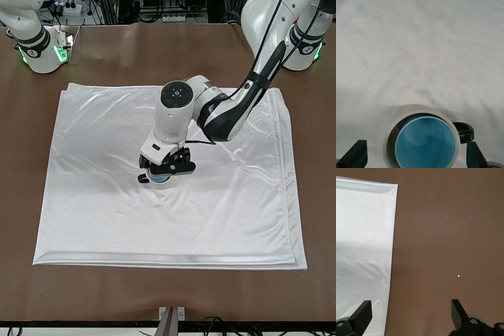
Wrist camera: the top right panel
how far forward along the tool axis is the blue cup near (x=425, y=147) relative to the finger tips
9.5 cm
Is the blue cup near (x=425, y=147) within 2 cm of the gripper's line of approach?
no
